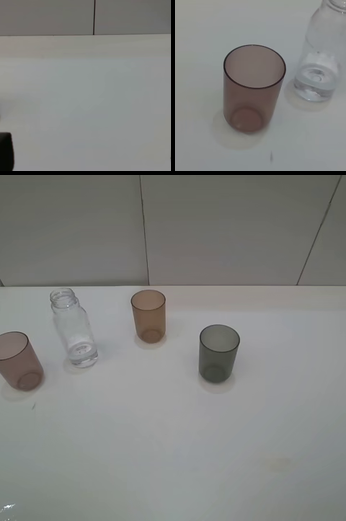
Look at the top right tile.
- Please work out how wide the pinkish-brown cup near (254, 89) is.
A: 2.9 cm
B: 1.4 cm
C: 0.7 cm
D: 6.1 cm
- D
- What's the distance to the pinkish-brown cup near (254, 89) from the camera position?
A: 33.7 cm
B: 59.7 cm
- A
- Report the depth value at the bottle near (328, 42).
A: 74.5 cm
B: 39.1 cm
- B
